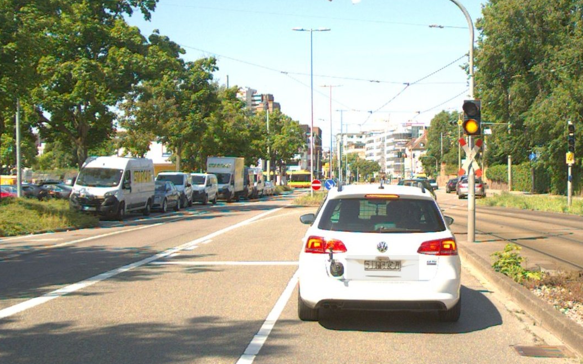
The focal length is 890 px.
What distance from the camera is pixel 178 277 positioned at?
14.0 metres

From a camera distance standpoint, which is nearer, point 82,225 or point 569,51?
point 82,225

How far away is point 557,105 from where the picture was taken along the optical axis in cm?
5721

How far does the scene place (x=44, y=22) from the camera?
32114 millimetres

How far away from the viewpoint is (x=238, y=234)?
81.4 ft

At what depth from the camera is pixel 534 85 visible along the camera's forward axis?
62.0m

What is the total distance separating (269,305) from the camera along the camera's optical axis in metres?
11.0

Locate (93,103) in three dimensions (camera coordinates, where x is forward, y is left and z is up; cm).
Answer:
(4717, 1012, 384)

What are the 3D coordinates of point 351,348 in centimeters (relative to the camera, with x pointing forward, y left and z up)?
(817, -55, -145)

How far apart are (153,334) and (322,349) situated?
5.83 feet

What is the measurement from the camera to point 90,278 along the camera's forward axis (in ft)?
45.5

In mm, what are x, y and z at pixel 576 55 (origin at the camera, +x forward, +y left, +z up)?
(57387, -18669, 7980)

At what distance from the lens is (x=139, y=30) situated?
3956 centimetres

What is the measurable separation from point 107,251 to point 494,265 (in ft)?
29.3

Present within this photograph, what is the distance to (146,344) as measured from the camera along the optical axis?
8.37 meters

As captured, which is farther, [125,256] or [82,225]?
[82,225]

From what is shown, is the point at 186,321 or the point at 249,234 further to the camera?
the point at 249,234

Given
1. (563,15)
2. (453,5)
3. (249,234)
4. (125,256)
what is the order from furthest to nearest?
1. (563,15)
2. (249,234)
3. (453,5)
4. (125,256)

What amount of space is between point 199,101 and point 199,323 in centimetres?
5354

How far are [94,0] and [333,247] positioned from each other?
112 feet

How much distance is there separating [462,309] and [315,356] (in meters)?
2.26

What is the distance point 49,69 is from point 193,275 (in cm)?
2620

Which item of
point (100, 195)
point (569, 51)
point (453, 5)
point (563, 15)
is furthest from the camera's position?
point (563, 15)
